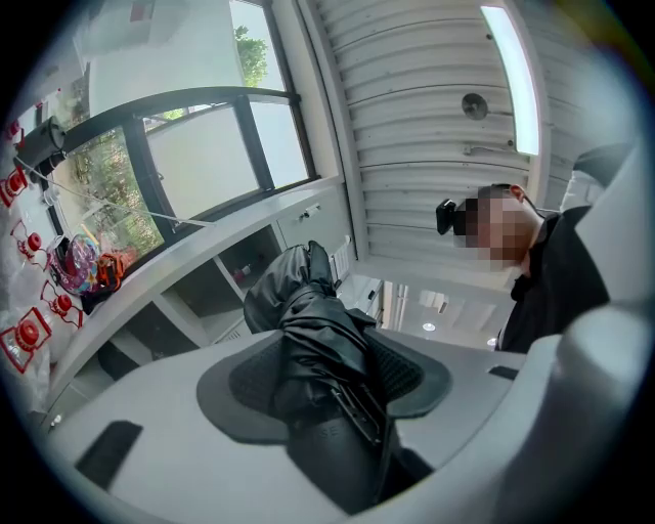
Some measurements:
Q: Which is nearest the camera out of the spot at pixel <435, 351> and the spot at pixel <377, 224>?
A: The spot at pixel <435, 351>
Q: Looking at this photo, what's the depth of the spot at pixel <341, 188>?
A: 1.75 metres
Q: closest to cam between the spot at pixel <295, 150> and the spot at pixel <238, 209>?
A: The spot at pixel <238, 209>
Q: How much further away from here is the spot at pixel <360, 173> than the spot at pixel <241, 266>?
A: 0.98 metres
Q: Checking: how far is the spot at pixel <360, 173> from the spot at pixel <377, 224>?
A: 0.71 metres
